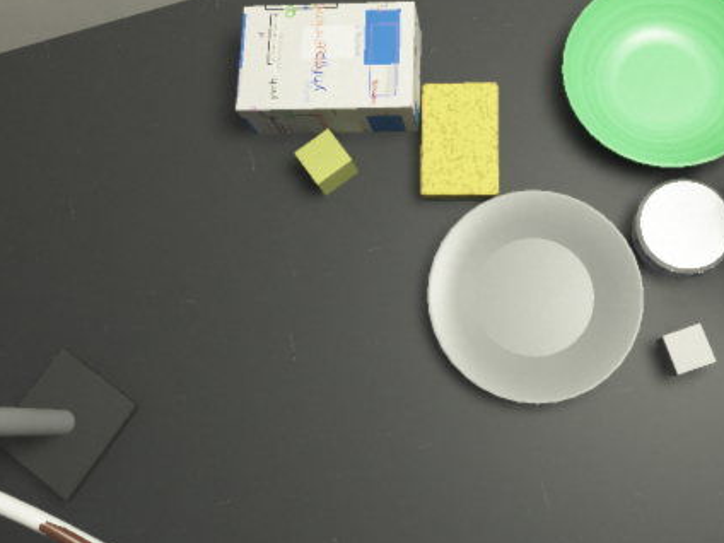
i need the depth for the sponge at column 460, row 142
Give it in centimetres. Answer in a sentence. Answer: I'd say 76.3 centimeters.
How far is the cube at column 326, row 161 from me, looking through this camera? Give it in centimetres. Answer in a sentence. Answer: The cube at column 326, row 161 sits about 76.6 centimeters away.
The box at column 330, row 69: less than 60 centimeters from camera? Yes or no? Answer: No
